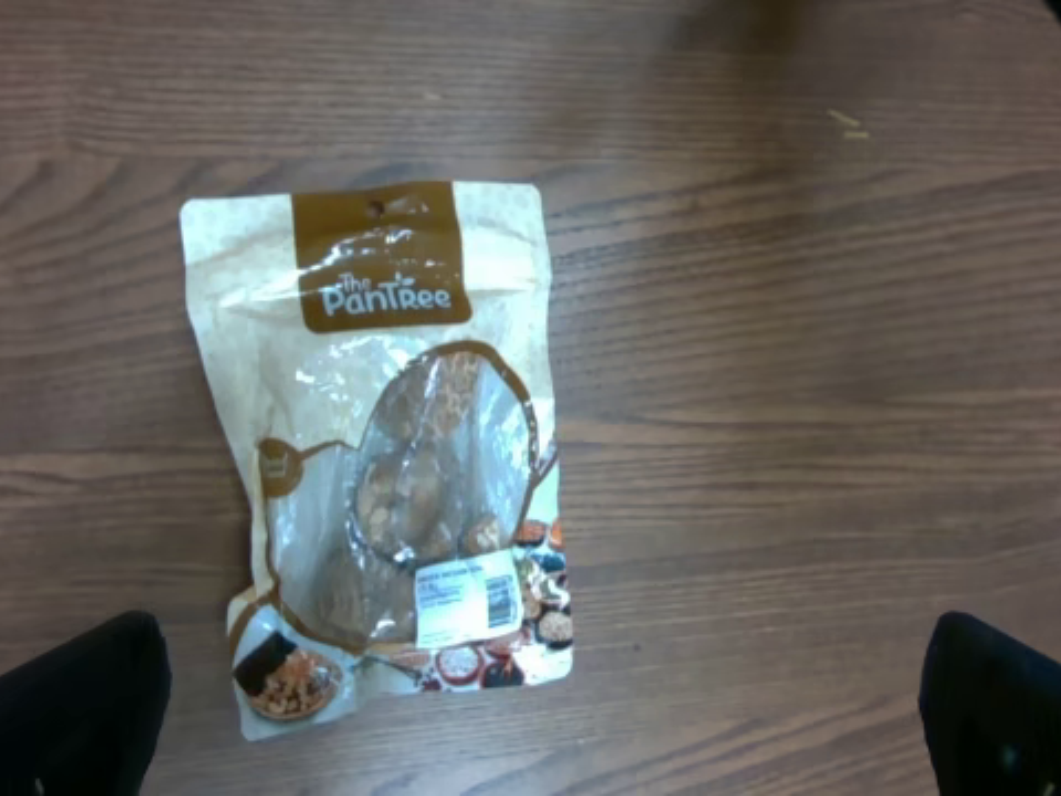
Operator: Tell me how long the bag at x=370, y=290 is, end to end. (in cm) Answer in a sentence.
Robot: The object referred to as the bag at x=370, y=290 is roughly 21.4 cm long.
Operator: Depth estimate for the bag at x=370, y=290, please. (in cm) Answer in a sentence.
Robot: Relative to the camera, the bag at x=370, y=290 sits at a depth of 29.6 cm.
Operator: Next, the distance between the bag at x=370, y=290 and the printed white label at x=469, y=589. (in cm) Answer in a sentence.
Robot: distance from the bag at x=370, y=290 to the printed white label at x=469, y=589 is roughly 13.4 cm
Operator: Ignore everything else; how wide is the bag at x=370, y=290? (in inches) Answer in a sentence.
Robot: The bag at x=370, y=290 has a width of 5.3 in.
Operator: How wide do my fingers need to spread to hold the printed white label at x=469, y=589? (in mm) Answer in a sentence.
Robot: From the image, the width of the printed white label at x=469, y=589 is estimated at 46 mm.
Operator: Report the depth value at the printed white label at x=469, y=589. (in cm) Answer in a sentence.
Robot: From where the picture was taken, the printed white label at x=469, y=589 is about 31.3 cm away.
